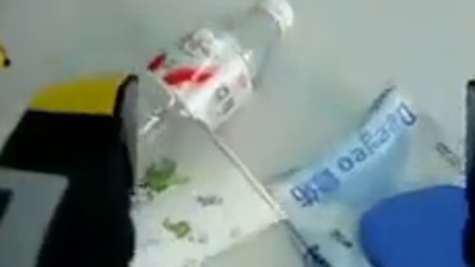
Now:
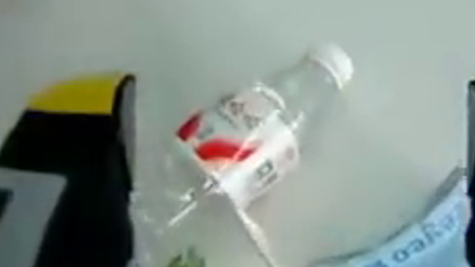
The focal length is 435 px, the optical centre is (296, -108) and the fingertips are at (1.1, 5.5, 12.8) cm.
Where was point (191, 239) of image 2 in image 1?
[163, 151]
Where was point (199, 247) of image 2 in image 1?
[170, 155]
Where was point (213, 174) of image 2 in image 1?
[177, 94]
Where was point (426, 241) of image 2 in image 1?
[366, 150]
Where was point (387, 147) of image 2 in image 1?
[328, 78]
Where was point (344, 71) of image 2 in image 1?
[286, 16]
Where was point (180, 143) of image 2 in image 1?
[150, 75]
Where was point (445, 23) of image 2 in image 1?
out of view
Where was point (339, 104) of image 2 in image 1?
[285, 43]
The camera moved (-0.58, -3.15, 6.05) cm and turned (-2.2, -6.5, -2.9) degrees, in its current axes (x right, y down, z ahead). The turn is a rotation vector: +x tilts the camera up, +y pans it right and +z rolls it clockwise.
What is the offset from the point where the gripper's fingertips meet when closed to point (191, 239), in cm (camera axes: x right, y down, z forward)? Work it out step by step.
In image 1: (163, 151)
Lens distortion: too large to triangulate
Estimated depth: about 14.5 cm
Right of the camera: about -4.7 cm
Down from the camera: about 15.6 cm
From the fingertips = (right, down, depth) - fingertips = (-4.7, 15.6, 14.5) - (1.1, 5.5, 12.8) = (-5.8, 10.1, 1.7) cm
Would the fingertips close on that exact spot? no
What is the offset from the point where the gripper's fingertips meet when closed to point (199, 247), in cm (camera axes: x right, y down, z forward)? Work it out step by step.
In image 1: (170, 155)
Lens distortion: too large to triangulate
Estimated depth: about 13.9 cm
Right of the camera: about -4.2 cm
Down from the camera: about 15.5 cm
From the fingertips = (right, down, depth) - fingertips = (-4.2, 15.5, 13.9) - (1.1, 5.5, 12.8) = (-5.3, 10.0, 1.1) cm
Would the fingertips close on that exact spot? no
